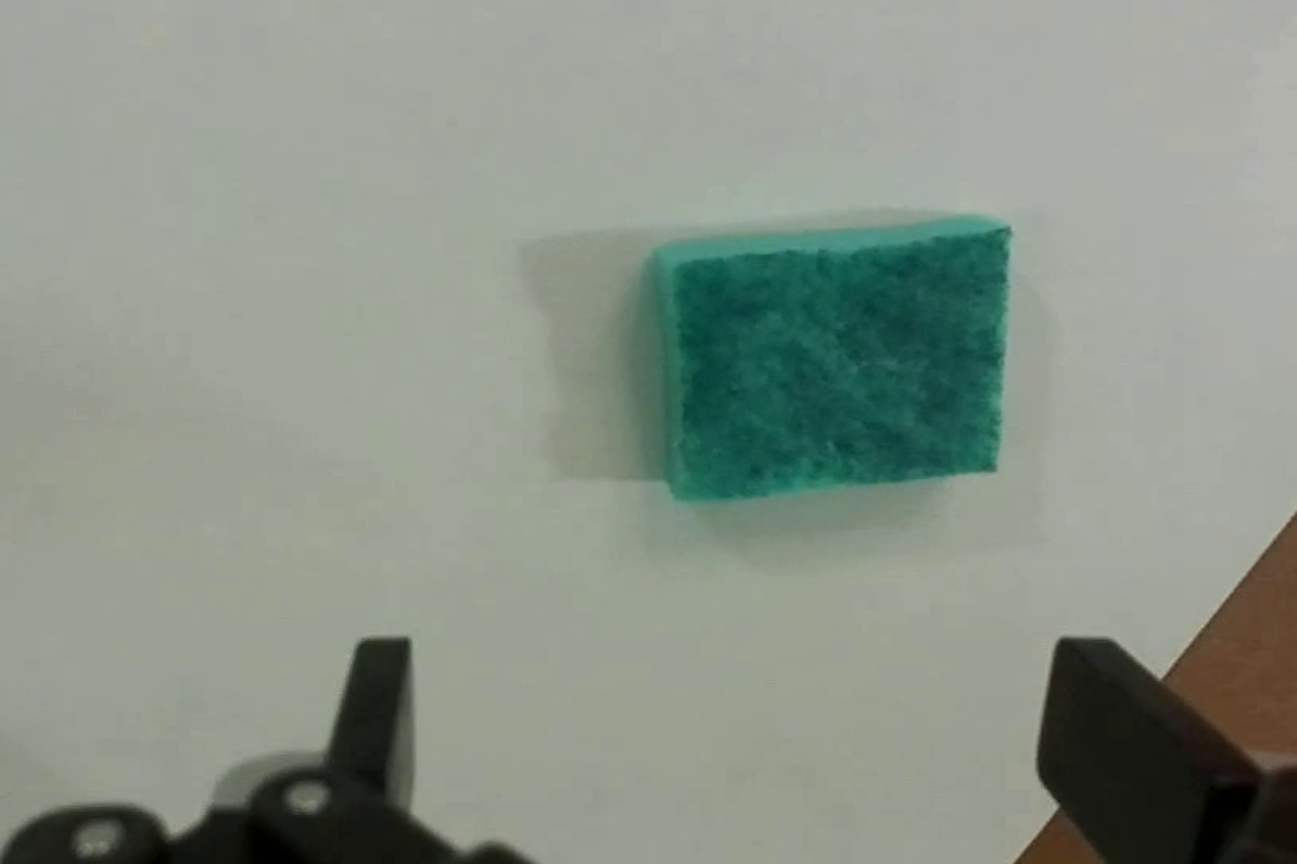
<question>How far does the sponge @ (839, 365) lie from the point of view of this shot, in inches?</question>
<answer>Roughly 10.8 in.</answer>
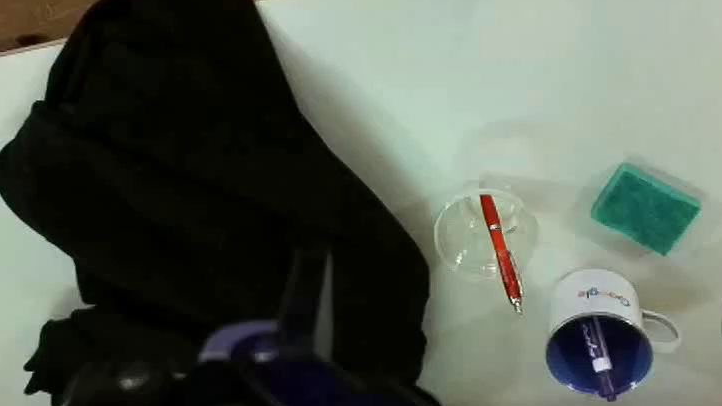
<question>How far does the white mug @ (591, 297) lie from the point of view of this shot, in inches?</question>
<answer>Roughly 27.3 in.</answer>
